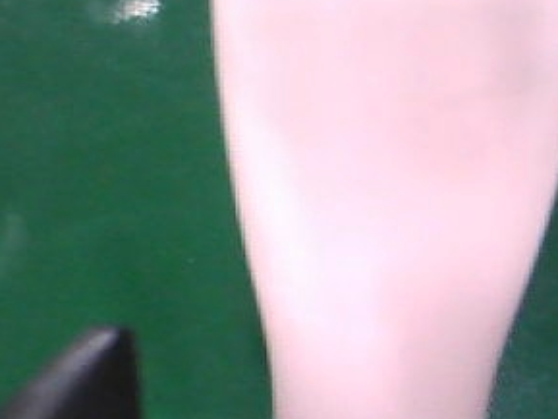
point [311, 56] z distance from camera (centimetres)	10
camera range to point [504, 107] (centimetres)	10
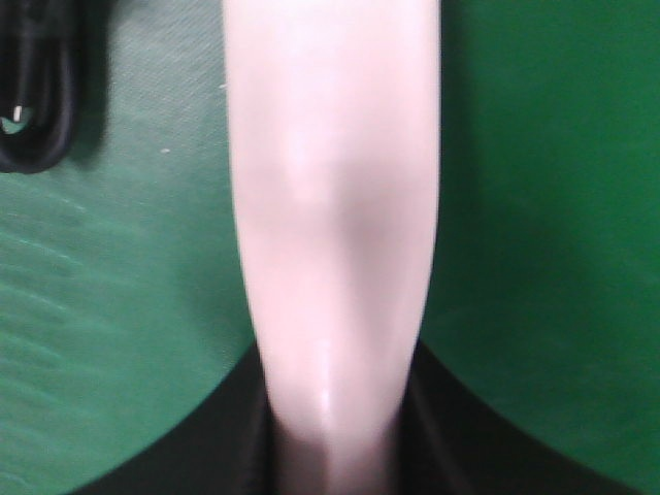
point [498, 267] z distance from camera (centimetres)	18
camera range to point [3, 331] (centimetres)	19
